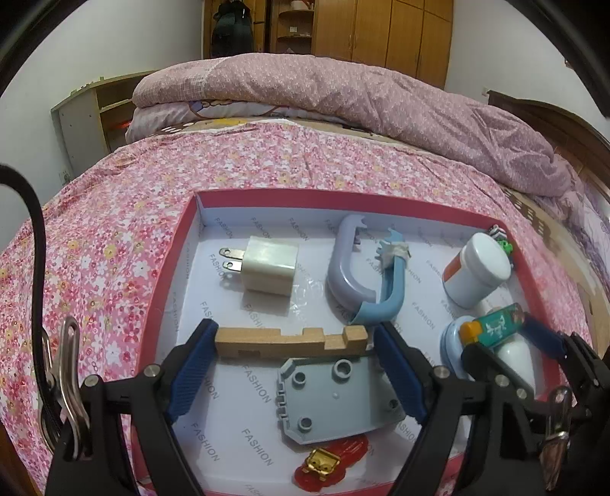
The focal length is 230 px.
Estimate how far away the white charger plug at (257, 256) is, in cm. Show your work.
True span ≈ 3.0 cm
Endpoints: (252, 290), (261, 237)
Span in pixels = √((261 − 252)² + (290 − 237)²) = 54 px
Depth = focal length × true span ÷ span in pixels = 230 × 3.0 ÷ 54 = 12.8 cm
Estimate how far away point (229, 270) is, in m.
0.143
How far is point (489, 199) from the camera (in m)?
0.304
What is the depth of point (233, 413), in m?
0.096
